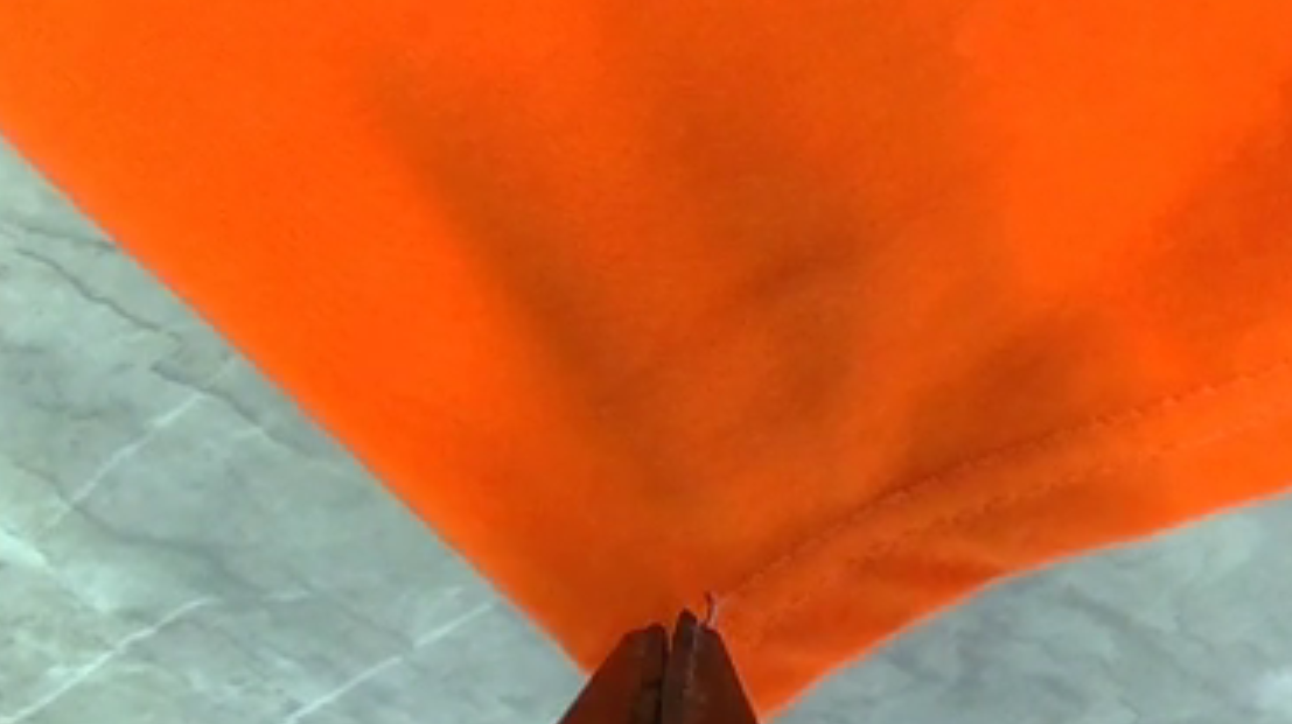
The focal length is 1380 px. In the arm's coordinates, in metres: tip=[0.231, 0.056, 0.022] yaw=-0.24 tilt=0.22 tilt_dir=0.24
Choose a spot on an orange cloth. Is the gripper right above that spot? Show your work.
Orange cloth: at (835, 141)
Going straight down, the gripper lands at: (652, 574)
Gap right in the image ≈ 0.019 m
Gap up in the image ≈ 0.054 m
Image right, in the arm's axes = (cos(yaw), sin(yaw)) = (cos(-0.24), sin(-0.24)) = (0.971, -0.238)
Image up, in the arm's axes = (-sin(yaw), cos(yaw)) = (0.238, 0.971)
Move = gap right × image right + gap up × image up = 0.019 × (0.971, -0.238) + 0.054 × (0.238, 0.971) = (0.031, 0.048) m
Goal = tip + move = (0.231, 0.056) + (0.031, 0.048) = (0.262, 0.104) m
Length of the move = √(0.031² + 0.048²) = 0.057 m
Lined up (within 0.02 m)? 0.057 ≥ 0.02, so no
